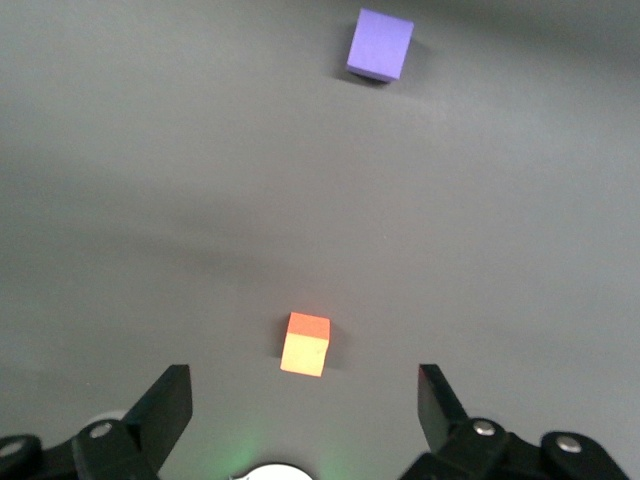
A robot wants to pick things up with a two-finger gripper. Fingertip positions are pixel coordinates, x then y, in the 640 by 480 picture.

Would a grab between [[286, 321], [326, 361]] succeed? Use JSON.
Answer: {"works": true}

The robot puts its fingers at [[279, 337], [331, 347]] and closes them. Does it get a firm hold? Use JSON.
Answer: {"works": true}

